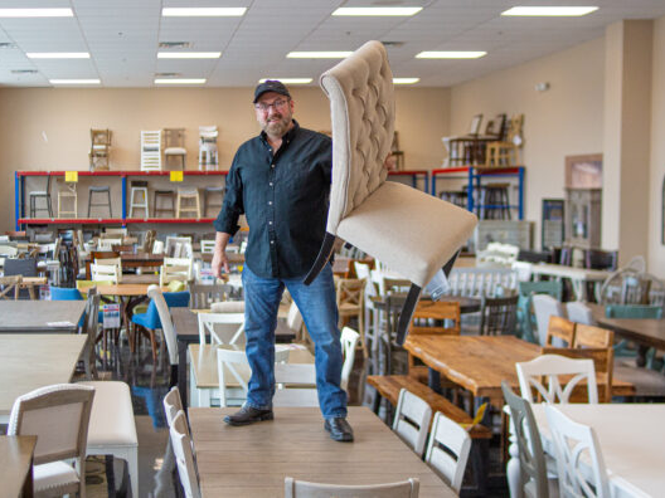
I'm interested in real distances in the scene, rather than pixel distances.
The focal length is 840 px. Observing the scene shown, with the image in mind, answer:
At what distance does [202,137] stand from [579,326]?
14171mm

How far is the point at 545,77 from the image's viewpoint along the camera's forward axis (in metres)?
14.3

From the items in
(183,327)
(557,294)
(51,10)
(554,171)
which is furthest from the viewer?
(554,171)

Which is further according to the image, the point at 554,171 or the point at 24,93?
the point at 24,93

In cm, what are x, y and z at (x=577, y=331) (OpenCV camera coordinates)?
(158, 53, 547)

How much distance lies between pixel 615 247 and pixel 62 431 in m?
9.51

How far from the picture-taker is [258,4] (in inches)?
399

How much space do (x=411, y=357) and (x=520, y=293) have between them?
1.93 meters

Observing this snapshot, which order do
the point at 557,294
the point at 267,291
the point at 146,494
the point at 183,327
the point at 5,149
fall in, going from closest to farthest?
the point at 267,291
the point at 146,494
the point at 183,327
the point at 557,294
the point at 5,149

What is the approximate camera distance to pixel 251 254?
10.7 feet

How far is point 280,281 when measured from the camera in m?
3.29

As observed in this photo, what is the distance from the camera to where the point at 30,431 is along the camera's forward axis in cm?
326

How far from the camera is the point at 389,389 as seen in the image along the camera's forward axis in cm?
568

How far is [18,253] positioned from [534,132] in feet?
29.0

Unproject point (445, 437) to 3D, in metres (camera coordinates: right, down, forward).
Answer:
(0.42, 0.70, 3.14)

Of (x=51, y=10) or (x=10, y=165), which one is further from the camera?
(x=10, y=165)

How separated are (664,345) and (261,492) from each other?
401 centimetres

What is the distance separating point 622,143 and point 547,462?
27.7ft

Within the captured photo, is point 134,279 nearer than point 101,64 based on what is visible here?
Yes

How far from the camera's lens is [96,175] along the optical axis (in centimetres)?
1854

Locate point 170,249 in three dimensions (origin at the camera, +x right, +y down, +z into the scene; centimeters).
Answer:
(-281, 1, 1452)

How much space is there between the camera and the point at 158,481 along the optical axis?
201 inches

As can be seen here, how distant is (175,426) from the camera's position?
8.97ft
